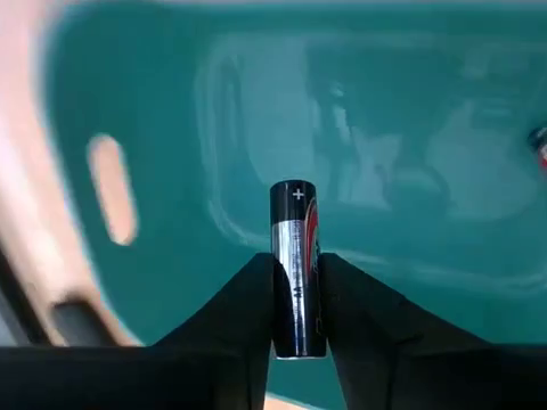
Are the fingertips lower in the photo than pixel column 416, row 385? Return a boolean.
False

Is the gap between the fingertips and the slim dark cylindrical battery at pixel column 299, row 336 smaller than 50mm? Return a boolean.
True

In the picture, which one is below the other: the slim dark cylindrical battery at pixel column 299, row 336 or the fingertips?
The slim dark cylindrical battery at pixel column 299, row 336

